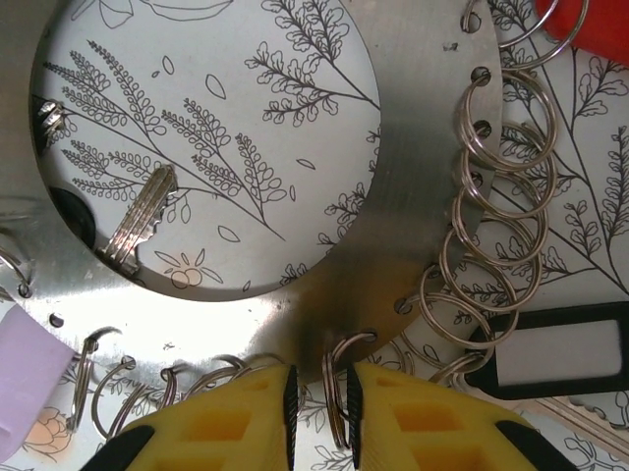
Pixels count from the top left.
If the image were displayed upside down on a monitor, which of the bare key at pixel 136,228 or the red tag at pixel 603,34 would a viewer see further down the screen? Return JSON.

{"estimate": "the red tag"}

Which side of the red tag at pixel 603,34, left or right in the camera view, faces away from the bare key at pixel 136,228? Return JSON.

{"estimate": "right"}

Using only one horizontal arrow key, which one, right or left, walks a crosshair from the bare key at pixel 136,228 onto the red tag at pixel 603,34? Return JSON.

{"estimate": "right"}

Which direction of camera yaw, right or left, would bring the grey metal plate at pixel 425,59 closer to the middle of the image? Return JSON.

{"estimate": "right"}

